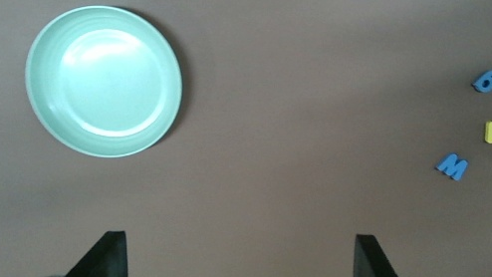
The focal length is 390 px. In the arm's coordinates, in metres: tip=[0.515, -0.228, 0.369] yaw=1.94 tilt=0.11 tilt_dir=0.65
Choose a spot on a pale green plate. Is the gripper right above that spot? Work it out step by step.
Pale green plate: pixel (102, 69)
Going straight down, the gripper lands at: (250, 101)
Error right in the image: about -0.197 m
Error up in the image: about 0.050 m
Image right, in the arm's axes = (cos(yaw), sin(yaw)) = (cos(1.94), sin(1.94)) = (-0.361, 0.933)
Image up, in the arm's axes = (-sin(yaw), cos(yaw)) = (-0.933, -0.361)
Move = error right * image right + error up * image up = -0.197 * (-0.361, 0.933) + 0.050 * (-0.933, -0.361) = (0.024, -0.202) m
New position = tip + move = (0.515, -0.228) + (0.024, -0.202) = (0.539, -0.430) m
Distance to move = sqrt(0.024^2 + (-0.202)^2) = 0.203 m
Lined up (within 0.02 m)? 0.203 >= 0.02, so no
